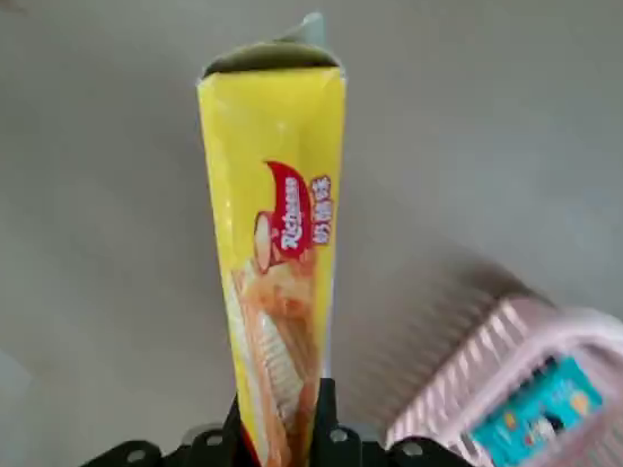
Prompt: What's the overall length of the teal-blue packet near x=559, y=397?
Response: approx. 0.122 m

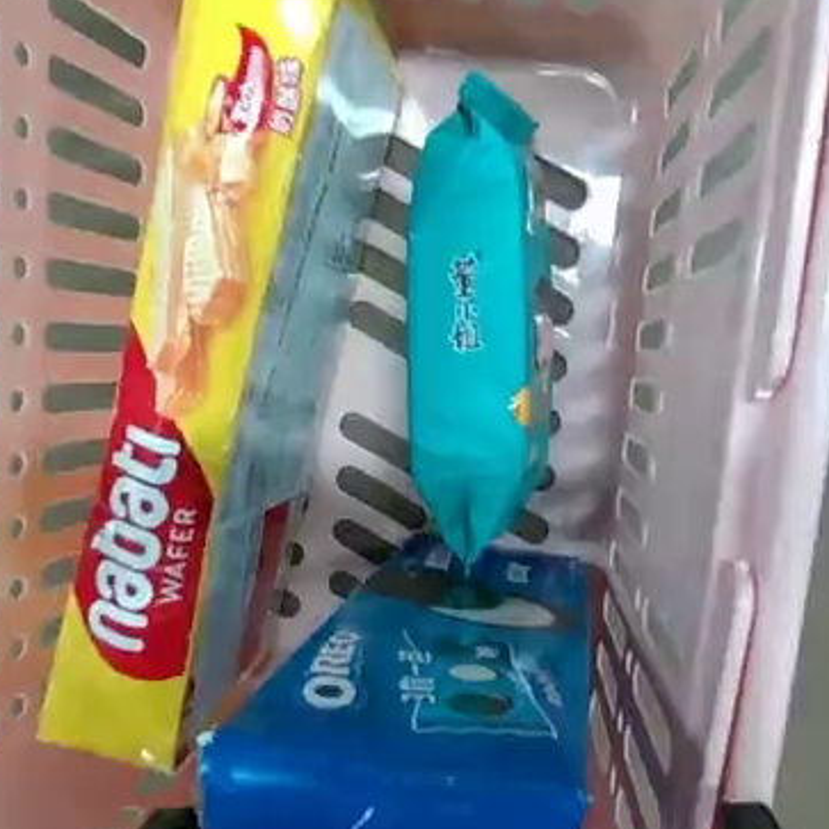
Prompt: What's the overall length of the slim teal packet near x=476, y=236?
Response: approx. 0.129 m

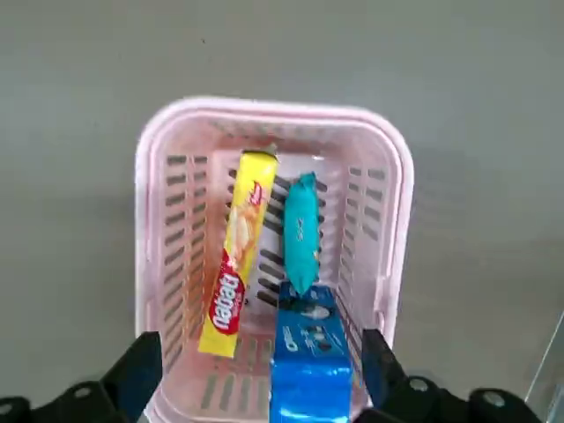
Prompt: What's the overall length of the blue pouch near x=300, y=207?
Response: approx. 0.129 m

